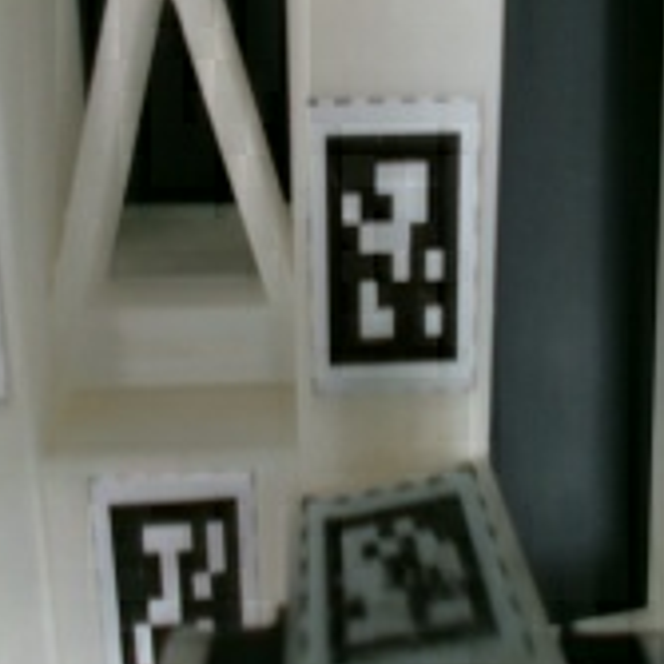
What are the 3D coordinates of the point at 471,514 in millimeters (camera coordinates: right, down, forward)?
(18, 13, 81)

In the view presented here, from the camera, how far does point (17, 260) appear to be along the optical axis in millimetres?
100

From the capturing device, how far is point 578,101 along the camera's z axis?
0.617 feet

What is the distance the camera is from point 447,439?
10.2 centimetres

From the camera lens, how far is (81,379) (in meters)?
0.110

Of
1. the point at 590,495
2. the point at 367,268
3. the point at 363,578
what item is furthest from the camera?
the point at 590,495

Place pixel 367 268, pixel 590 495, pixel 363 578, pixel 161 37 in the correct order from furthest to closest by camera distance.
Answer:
1. pixel 590 495
2. pixel 161 37
3. pixel 367 268
4. pixel 363 578

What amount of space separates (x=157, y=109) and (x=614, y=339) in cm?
15.0

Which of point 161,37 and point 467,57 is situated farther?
point 161,37

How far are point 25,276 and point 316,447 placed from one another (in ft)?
0.156

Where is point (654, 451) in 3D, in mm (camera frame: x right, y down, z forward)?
(109, 23, 206)

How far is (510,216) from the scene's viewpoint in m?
0.195

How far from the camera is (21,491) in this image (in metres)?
0.106

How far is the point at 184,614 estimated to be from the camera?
0.358ft

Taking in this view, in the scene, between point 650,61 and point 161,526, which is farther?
point 650,61

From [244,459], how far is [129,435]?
0.019 metres

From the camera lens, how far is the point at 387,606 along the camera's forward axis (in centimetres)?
7.1

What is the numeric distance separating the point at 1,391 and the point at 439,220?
0.070 m

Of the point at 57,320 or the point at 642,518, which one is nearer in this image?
the point at 57,320

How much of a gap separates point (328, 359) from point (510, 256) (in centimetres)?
11.4

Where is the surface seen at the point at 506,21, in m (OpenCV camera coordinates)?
(0.052, -0.052, 0.184)

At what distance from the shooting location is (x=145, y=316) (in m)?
0.108
